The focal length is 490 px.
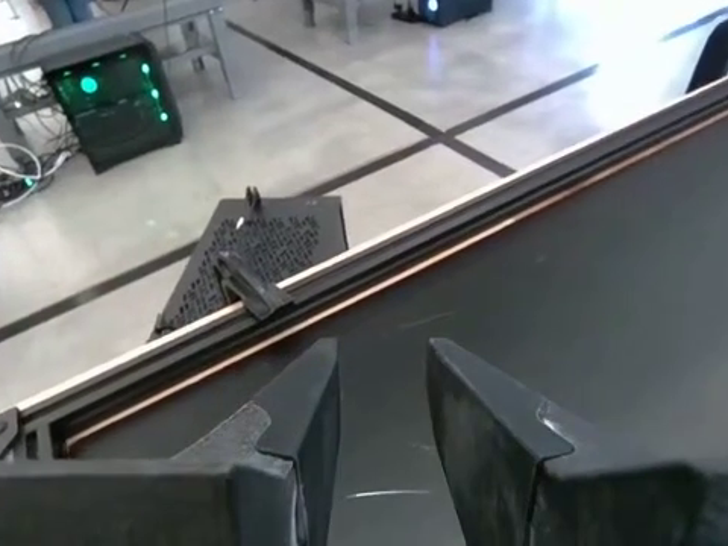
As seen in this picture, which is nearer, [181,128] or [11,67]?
[11,67]

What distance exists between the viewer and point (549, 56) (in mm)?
2679

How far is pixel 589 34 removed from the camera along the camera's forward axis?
2.854 m

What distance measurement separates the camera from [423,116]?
230.5 cm

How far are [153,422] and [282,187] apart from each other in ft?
5.728

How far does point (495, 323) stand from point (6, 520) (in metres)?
0.317

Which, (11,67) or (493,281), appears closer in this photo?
(493,281)

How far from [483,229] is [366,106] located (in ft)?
7.162

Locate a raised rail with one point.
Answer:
[454, 205]

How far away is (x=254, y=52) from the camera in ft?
10.649

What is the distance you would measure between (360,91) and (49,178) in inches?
62.66

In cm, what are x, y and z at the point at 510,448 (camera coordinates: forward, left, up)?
(6.5, -1.9, -2.3)

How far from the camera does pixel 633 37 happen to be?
2.762m

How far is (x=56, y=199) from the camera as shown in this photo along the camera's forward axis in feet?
6.864

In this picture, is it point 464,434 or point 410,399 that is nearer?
point 464,434

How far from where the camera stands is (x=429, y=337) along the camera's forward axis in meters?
0.328

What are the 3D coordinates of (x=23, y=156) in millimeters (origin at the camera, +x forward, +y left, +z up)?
(2262, 1639, 560)

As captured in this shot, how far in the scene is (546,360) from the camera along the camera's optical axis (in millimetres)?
307
